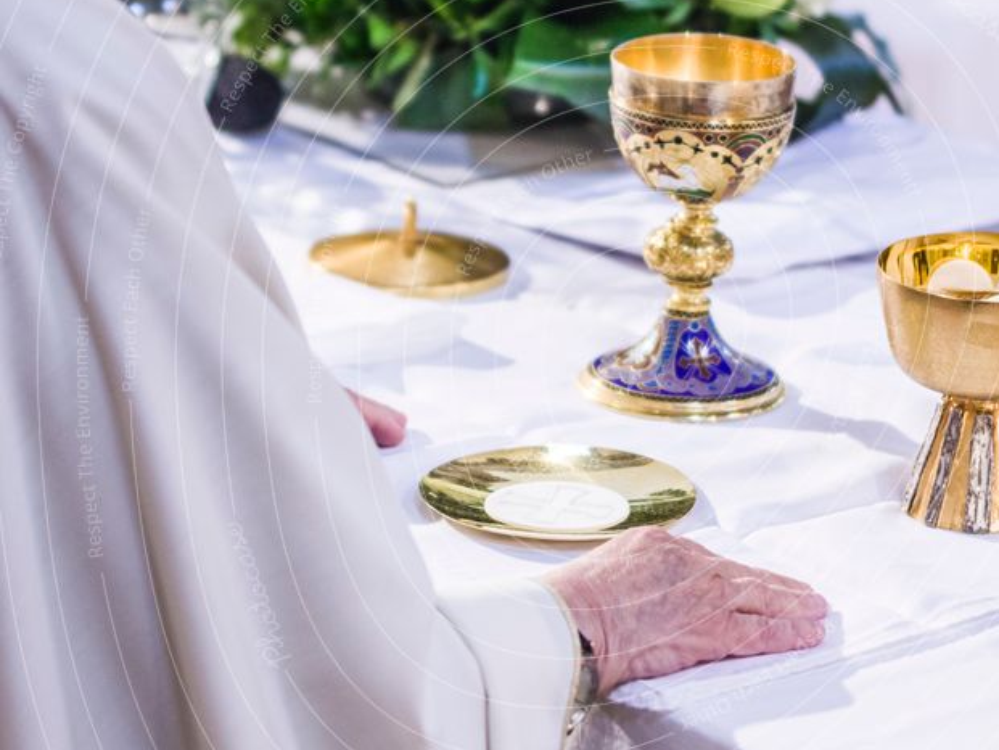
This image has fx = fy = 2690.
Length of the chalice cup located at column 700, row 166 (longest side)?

0.8 ft

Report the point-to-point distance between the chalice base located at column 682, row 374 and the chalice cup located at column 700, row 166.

0.4 ft

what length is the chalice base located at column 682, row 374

0.4 ft

